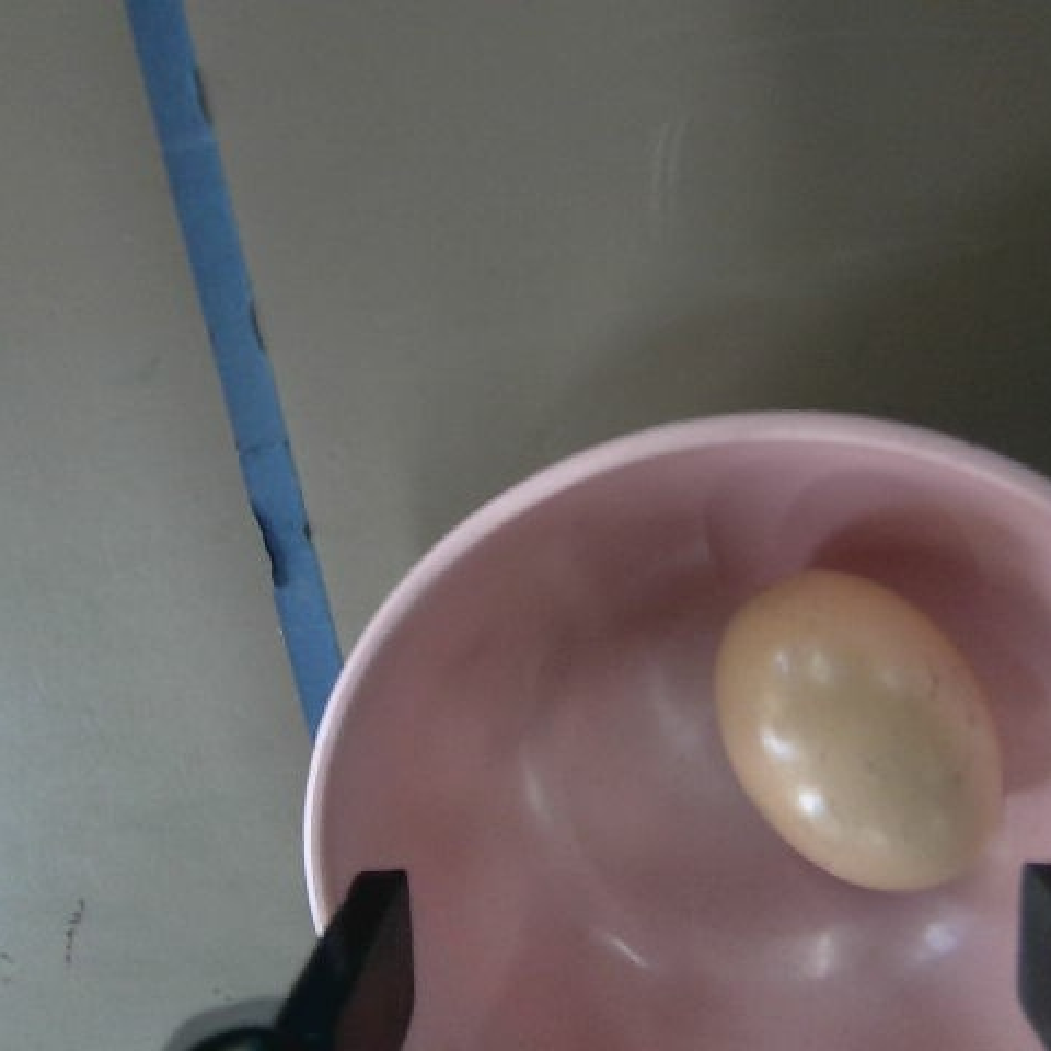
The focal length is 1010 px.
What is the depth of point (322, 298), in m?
0.181
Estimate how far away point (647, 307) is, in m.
0.177
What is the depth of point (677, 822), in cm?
19.8
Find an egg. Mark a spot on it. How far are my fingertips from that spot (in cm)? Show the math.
Where the fingertips would meet: at (708, 892), depth ≈ 16.0 cm
Egg: at (859, 738), depth ≈ 15.8 cm
Ahead = object depth − fingertip depth = 15.8 − 16.0 = -0.2 cm
Right of the fingertips ≈ 2.3 cm
Down from the fingertips ≈ -2.5 cm
Distance = √(ahead² + right² + down²) = √((-0.2)² + 2.3² + (-2.5)²) = 3.4 cm
